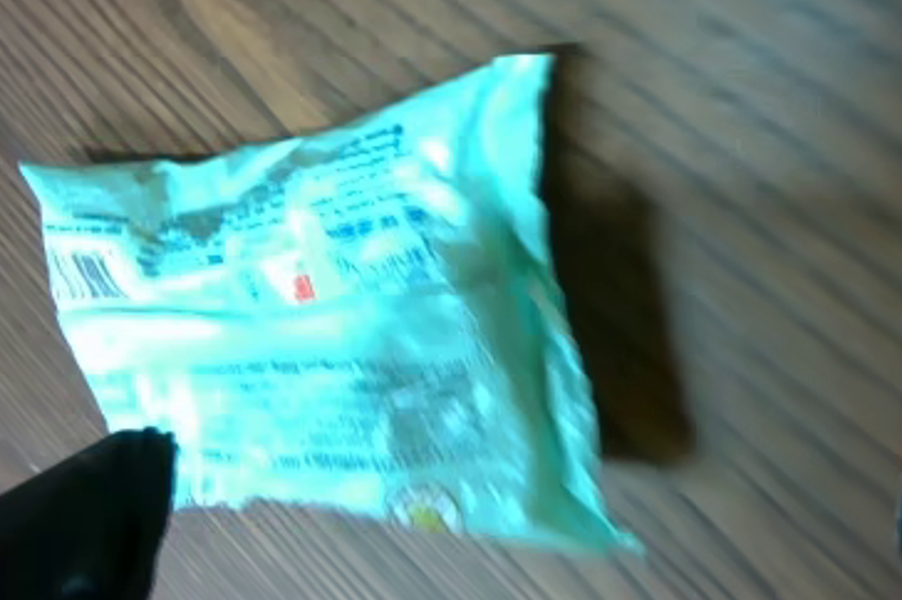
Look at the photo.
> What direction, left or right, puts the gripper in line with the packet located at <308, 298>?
left
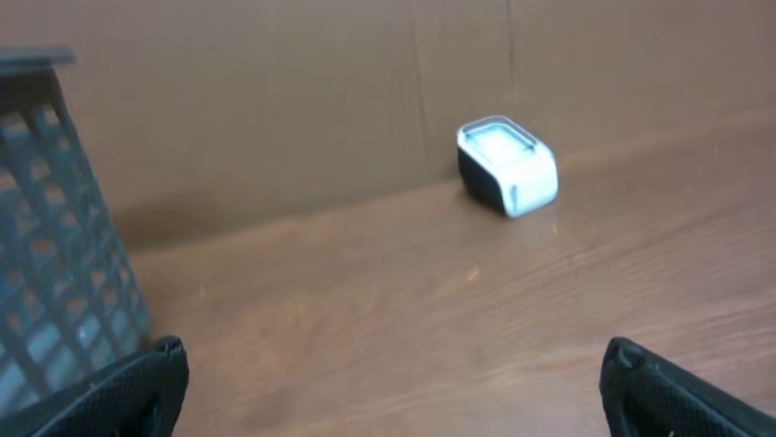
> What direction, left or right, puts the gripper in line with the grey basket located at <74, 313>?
left
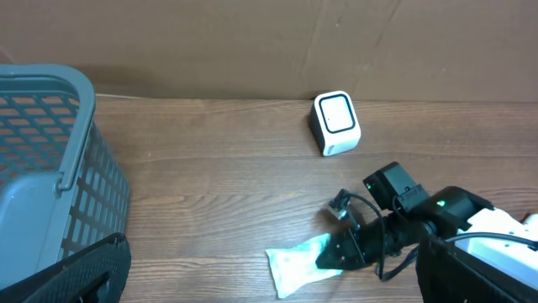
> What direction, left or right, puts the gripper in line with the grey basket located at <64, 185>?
left
